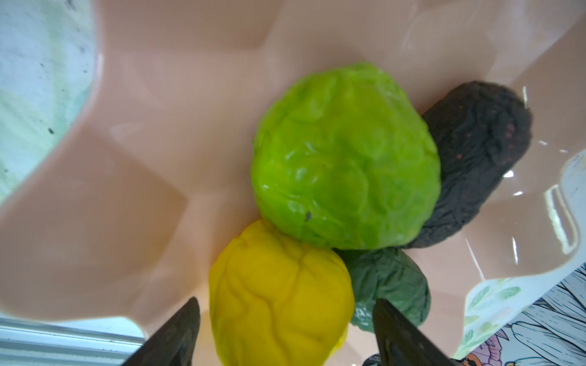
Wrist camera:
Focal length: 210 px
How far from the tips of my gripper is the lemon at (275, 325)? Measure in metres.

0.030m

